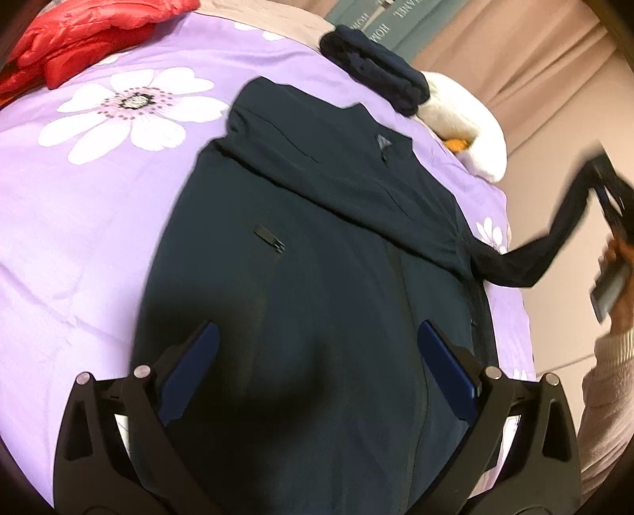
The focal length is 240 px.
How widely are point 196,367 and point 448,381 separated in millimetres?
101

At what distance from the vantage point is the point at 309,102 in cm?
36.9

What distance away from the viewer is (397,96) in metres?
0.50

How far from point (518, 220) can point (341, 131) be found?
130.3 centimetres

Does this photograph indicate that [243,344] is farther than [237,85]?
No

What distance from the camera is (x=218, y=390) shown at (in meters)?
0.13

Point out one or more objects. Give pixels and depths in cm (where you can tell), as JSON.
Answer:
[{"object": "white plush toy", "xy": [463, 115], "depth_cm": 57.4}, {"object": "large dark navy jacket", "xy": [301, 253], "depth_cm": 22.2}, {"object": "red puffy jacket", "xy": [79, 40]}, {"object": "folded dark garment", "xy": [376, 75], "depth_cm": 45.8}, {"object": "purple flowered bedspread", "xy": [88, 206]}]

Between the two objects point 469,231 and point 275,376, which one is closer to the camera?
point 275,376

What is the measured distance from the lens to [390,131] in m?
0.49

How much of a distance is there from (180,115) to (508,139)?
172.8 cm

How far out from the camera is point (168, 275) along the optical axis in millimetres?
154

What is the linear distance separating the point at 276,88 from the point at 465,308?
17.82 inches

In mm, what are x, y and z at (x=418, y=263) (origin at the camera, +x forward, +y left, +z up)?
(300, -131, -13)

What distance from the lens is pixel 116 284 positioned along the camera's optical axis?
0.14m

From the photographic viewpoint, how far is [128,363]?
0.12m

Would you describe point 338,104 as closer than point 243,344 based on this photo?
No

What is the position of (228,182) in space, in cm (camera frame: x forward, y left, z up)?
(22.4, 8.9, 7.0)

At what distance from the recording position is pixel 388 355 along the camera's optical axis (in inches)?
7.93
